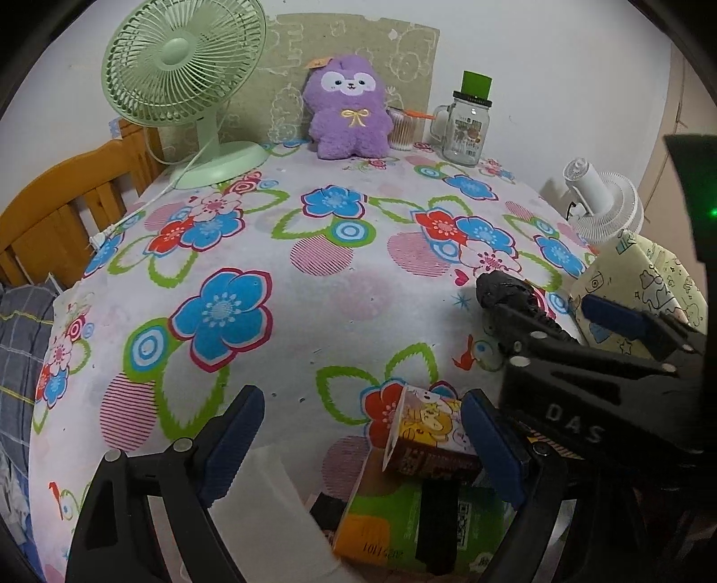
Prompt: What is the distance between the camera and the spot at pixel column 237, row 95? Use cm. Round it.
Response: 36 cm

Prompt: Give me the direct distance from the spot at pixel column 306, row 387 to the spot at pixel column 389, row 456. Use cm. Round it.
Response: 7 cm

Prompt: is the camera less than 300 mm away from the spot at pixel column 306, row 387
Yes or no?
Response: Yes

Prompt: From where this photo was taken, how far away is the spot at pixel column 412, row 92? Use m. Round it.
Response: 0.43 m

